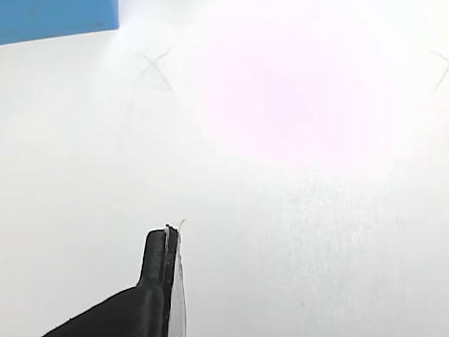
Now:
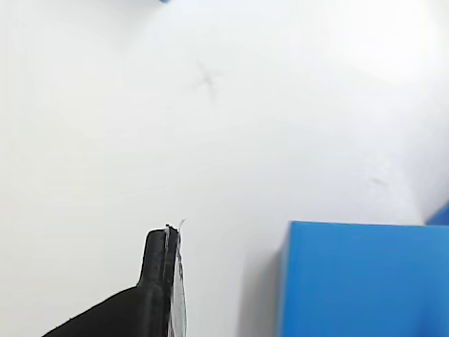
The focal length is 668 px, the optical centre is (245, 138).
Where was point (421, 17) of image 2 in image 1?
out of view
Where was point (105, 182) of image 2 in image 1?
out of view
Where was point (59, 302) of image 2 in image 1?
out of view
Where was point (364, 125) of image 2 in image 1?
out of view
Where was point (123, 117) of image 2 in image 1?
out of view
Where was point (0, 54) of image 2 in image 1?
out of view
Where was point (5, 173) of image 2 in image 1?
out of view
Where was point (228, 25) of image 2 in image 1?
out of view
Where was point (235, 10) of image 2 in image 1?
out of view
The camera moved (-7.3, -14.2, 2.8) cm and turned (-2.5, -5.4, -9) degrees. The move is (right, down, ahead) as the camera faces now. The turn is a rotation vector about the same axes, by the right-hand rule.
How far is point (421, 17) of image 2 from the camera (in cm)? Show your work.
Match in image 1: out of view, so can't triangulate
Estimated depth: about 24.6 cm
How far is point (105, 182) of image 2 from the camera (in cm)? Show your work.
Match in image 1: out of view, so can't triangulate
Estimated depth: about 22.3 cm
